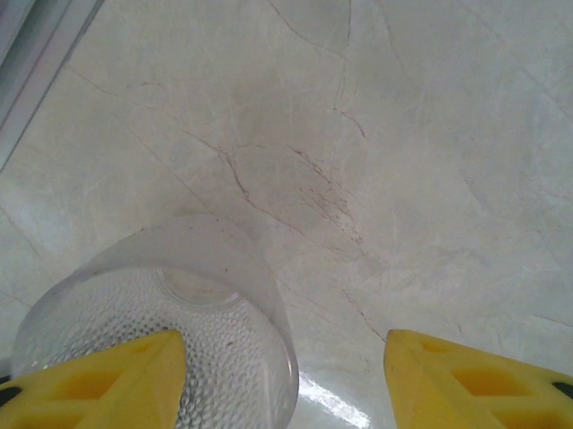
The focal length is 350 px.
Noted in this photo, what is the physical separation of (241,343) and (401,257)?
0.11 m

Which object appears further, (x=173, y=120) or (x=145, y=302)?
(x=173, y=120)

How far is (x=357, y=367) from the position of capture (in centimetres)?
18.8

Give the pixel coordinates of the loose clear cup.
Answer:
[224, 340]

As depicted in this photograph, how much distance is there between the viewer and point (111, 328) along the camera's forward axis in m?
0.08

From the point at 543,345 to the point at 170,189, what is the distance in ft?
0.70

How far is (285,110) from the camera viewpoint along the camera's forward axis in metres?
0.15

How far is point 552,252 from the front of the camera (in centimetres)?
17.6

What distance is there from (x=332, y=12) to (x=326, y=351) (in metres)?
0.16

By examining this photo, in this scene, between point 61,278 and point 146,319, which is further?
point 61,278

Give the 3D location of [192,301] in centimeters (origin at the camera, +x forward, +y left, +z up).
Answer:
(8.5, 2.3, -2.1)

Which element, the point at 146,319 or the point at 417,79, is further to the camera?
the point at 417,79

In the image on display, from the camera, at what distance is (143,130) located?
147 millimetres

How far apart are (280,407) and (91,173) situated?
12.3 cm

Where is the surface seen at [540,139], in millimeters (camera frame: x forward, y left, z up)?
(159, -115, 34)

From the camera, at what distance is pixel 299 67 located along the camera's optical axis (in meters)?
0.14

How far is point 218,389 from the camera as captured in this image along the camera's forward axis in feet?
0.28

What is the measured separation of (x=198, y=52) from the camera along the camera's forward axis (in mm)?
140
